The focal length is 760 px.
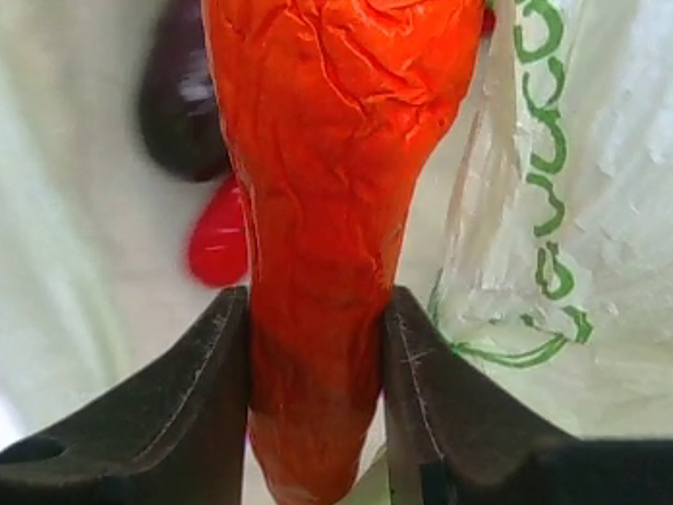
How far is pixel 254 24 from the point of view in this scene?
0.321 feet

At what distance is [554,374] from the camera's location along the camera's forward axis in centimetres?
27.8

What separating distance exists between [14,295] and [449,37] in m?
0.228

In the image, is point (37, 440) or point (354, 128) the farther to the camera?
point (354, 128)

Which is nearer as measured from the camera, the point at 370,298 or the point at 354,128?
the point at 354,128

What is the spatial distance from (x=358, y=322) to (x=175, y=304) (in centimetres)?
16.9

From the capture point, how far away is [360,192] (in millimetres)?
110

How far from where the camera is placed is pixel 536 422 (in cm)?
8.5

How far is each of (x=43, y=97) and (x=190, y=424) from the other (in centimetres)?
22.0

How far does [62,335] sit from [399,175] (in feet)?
0.688

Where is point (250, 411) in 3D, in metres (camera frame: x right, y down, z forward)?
(-0.016, 0.030, 0.147)

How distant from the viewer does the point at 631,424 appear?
28.5cm

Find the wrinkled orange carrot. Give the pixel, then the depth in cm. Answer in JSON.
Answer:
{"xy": [335, 29], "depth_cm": 9.5}

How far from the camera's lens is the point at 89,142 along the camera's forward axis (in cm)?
27.5

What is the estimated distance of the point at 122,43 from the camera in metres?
0.271

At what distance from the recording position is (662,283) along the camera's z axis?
278 mm

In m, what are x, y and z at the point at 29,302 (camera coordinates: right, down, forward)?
(-0.112, 0.018, 0.281)

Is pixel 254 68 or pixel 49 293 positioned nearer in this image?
pixel 254 68
